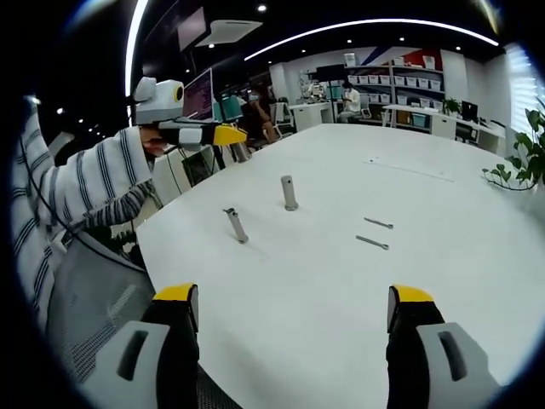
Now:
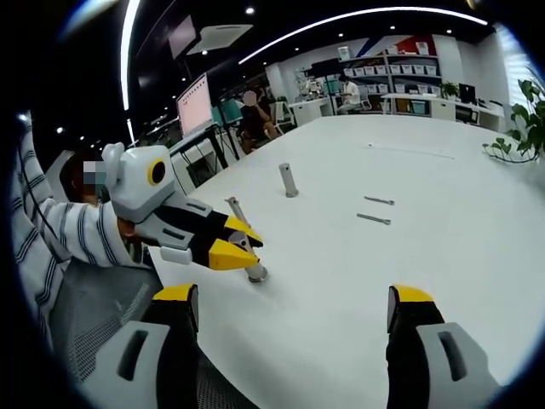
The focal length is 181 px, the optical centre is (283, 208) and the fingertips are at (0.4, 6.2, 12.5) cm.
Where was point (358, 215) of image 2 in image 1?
[357, 237]
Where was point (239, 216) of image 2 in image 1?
[238, 230]
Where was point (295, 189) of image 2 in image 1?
[295, 203]
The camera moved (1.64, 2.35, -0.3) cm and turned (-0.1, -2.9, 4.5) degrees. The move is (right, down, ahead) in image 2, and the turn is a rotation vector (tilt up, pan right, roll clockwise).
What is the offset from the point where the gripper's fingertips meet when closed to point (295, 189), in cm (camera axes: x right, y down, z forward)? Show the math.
In image 1: (295, 203)
Lens distortion: small
With the camera's turn undone = (295, 203) rotated by (0.1, 2.9, -4.5) degrees = (304, 201)
Parallax in y = 201 - 189 = 12 px
Pixels from centre = 201 - 208 = -7 px
Depth = (focal length * move down - pixels from centre * move ahead) / parallax = (181 * 2.35 - (-7) * (-0.3)) / 12 = (425.35 - 2.1) / 12 = 423.25 / 12 = 35.3 cm
Right of the camera ~ 2.2 cm
Down from the camera ~ -3.8 cm
From the fingertips = (right, down, depth) - fingertips = (2.2, -3.8, 35.3) - (0.4, 6.2, 12.5) = (1.8, -10.0, 22.8) cm
Would the fingertips close on that exact spot? no
